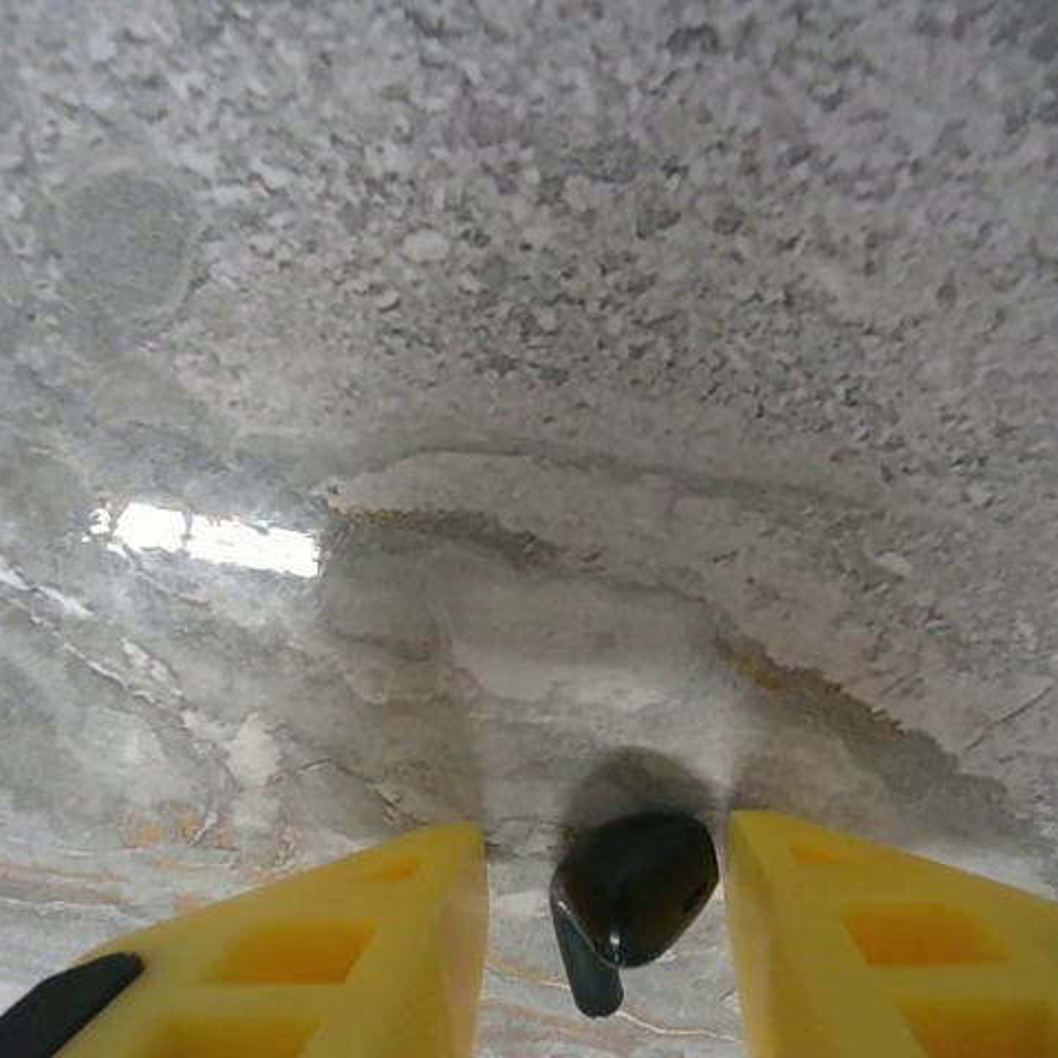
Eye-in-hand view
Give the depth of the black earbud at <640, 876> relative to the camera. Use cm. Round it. 9
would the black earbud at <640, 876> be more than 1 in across No.
